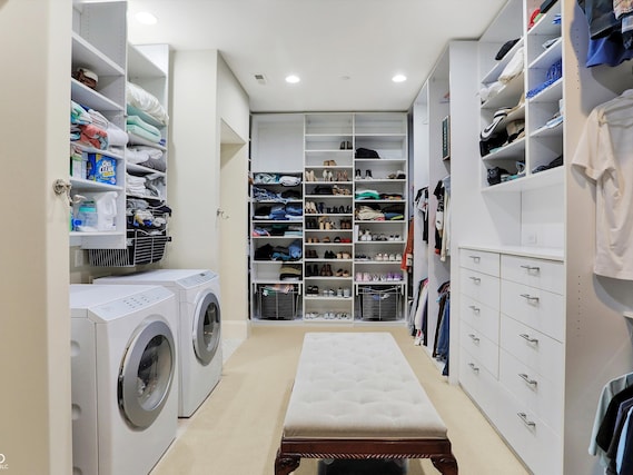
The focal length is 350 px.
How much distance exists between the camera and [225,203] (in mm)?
3941

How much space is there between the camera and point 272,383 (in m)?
2.74

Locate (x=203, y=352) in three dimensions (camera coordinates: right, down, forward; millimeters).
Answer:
(-751, 762, 2364)

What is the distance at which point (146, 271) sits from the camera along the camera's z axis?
2641 mm

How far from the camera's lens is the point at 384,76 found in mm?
3386

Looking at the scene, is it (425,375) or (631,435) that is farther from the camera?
(425,375)

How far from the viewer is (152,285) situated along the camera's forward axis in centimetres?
215

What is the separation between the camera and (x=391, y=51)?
115 inches

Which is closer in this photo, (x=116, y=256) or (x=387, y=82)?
(x=116, y=256)

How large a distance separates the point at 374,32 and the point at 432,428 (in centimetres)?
265

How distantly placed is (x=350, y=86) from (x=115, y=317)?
3.10 meters

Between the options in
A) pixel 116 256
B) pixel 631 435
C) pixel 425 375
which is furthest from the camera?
pixel 425 375

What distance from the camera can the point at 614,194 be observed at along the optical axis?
134 cm

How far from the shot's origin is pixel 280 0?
7.59ft

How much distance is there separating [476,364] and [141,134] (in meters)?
2.72

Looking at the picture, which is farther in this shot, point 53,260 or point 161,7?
point 161,7

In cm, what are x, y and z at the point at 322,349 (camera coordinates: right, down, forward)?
(4, 68, 212)

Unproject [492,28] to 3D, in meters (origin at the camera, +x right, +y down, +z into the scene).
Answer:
(1.27, -1.51, 2.48)

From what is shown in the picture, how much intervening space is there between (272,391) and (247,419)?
16.2 inches

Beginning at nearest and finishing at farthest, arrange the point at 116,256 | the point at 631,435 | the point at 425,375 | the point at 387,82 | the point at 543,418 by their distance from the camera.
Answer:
1. the point at 631,435
2. the point at 543,418
3. the point at 116,256
4. the point at 425,375
5. the point at 387,82

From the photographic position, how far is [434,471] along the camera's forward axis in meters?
1.66

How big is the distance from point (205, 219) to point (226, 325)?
1440 mm

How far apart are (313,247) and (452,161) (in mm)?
2427
